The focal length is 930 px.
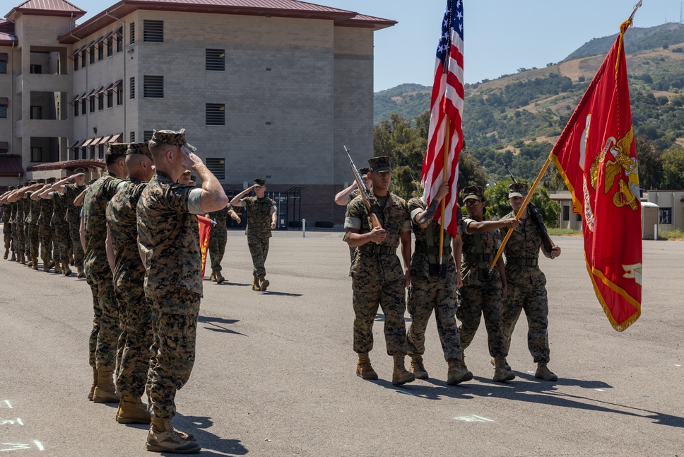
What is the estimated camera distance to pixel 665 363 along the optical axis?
33.7 feet

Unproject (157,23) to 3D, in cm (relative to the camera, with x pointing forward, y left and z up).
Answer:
(5708, 1135, 1256)

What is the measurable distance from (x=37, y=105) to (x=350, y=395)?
238 ft

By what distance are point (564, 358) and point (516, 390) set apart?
6.83 ft

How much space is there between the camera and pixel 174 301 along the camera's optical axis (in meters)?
6.42

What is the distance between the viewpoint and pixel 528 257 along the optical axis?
9687 mm

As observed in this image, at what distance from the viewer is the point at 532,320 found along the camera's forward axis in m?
9.59

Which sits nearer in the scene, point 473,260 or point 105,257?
point 105,257

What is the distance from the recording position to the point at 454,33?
9.52 metres

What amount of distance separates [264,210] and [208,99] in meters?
41.4

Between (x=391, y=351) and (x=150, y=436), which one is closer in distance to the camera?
(x=150, y=436)

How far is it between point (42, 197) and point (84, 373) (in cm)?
968

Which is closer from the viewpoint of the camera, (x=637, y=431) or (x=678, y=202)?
(x=637, y=431)

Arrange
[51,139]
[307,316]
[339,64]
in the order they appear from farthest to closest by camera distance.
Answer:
[51,139] > [339,64] > [307,316]

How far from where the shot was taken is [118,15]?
193ft

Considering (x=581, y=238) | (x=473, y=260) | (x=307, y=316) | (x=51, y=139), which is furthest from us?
(x=51, y=139)

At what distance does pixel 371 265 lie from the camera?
9016 mm

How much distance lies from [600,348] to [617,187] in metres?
3.50

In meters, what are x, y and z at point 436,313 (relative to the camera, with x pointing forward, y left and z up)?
(9.25, -0.94, -0.84)

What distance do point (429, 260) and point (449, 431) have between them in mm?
2302

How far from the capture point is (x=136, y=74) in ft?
187

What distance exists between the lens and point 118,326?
25.7 feet

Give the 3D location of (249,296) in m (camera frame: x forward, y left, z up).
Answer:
(16.49, 1.65, -1.21)
